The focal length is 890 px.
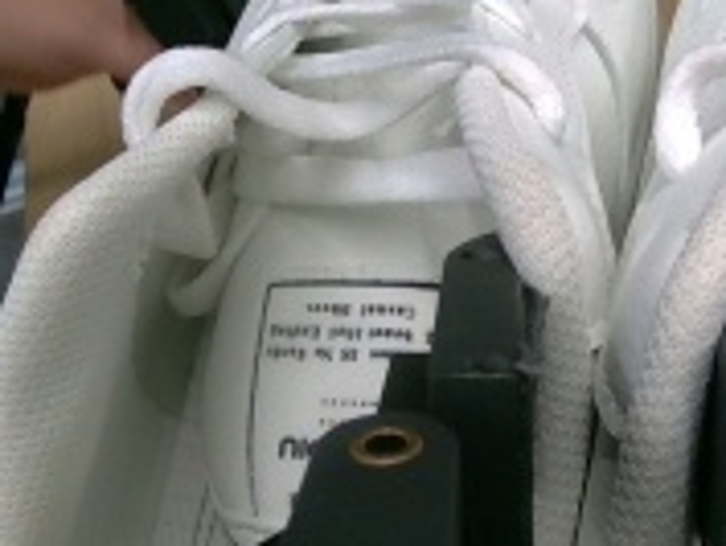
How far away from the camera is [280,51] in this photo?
0.541 ft

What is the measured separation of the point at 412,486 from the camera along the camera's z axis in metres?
0.07

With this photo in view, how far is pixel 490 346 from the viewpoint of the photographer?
8.4 centimetres

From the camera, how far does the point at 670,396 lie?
8.4 centimetres

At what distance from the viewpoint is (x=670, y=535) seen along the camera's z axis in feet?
0.28

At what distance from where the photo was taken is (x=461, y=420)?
0.08 metres

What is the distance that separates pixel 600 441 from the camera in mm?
96

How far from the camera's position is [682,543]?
85 mm

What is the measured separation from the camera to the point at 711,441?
82 mm
